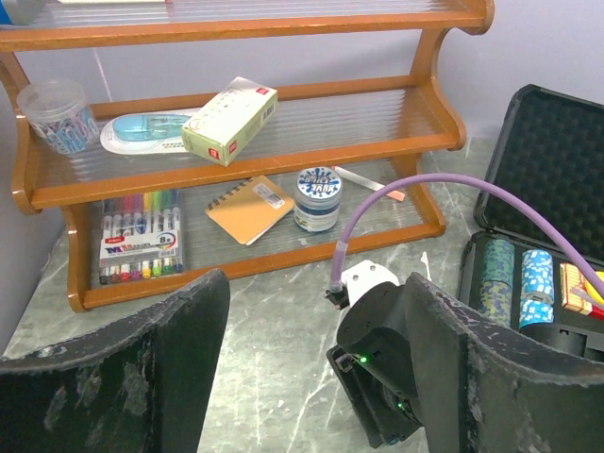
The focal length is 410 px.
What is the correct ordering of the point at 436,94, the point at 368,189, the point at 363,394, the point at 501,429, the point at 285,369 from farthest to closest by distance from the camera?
the point at 368,189 > the point at 436,94 > the point at 285,369 > the point at 363,394 > the point at 501,429

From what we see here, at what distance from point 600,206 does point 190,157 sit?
54.7cm

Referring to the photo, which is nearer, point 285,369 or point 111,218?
point 285,369

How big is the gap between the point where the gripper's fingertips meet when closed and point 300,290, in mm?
395

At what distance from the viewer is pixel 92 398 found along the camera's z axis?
67 millimetres

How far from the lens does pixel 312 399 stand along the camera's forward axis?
1.496ft

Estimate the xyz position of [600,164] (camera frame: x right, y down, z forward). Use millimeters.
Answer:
(416, -86, 532)

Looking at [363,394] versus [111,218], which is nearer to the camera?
[363,394]

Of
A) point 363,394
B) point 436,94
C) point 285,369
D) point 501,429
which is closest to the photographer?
point 501,429

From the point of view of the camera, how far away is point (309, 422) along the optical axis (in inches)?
17.38

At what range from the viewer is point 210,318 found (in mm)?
127

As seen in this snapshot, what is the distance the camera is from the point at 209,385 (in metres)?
0.126

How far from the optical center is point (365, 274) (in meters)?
0.369

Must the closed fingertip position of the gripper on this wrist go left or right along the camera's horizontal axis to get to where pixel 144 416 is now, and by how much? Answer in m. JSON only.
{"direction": "left", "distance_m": 0.037}

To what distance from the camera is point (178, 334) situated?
0.332 feet

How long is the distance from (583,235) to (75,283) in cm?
65.9

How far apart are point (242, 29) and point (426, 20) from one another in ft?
0.606

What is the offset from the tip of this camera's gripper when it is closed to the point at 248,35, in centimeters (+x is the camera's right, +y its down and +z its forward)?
(-5.3, -19.2, 22.4)

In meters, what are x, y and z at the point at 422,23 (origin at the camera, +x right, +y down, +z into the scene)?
(0.121, -0.205, 0.401)

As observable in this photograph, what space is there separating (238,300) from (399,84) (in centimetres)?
36.8

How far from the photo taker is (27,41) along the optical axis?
0.333 m

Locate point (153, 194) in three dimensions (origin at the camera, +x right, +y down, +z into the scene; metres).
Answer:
(-0.204, -0.044, 0.579)

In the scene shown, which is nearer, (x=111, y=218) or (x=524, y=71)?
(x=111, y=218)

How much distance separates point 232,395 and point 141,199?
0.290m

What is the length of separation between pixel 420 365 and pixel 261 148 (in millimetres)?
392

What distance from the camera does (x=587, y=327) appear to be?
0.464 metres

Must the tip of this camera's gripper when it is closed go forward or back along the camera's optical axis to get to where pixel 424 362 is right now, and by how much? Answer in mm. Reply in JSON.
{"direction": "back", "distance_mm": 37}
